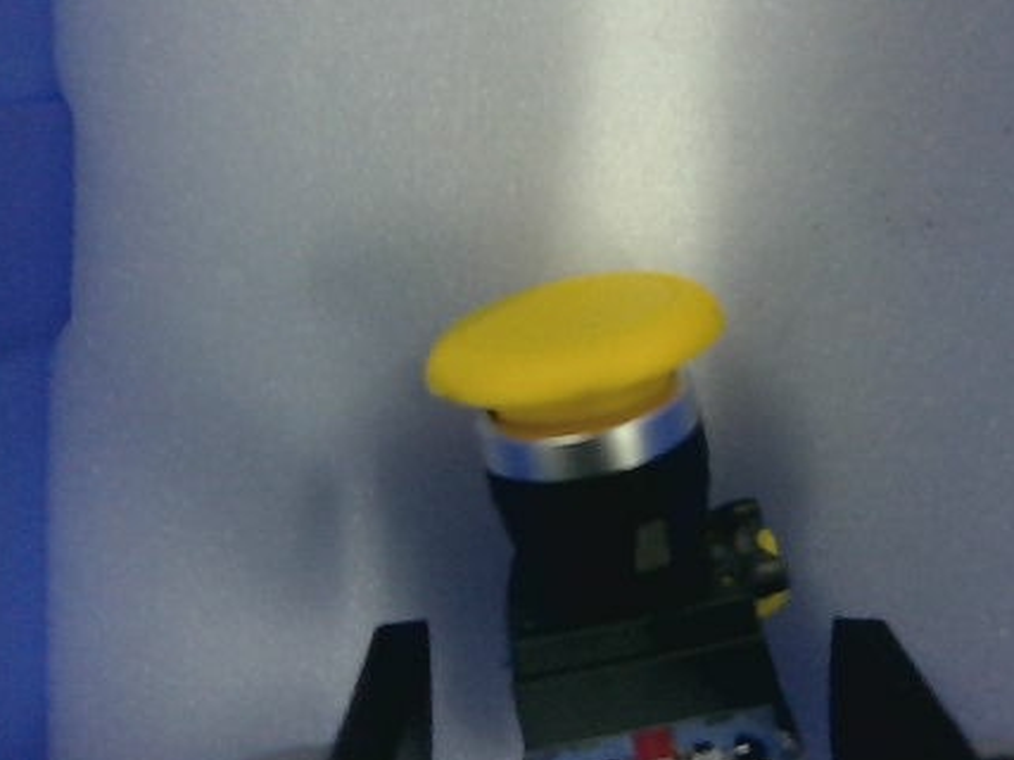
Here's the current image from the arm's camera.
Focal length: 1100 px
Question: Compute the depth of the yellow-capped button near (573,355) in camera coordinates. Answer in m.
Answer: around 0.137 meters

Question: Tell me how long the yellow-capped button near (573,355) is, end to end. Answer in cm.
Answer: around 4.0 centimeters

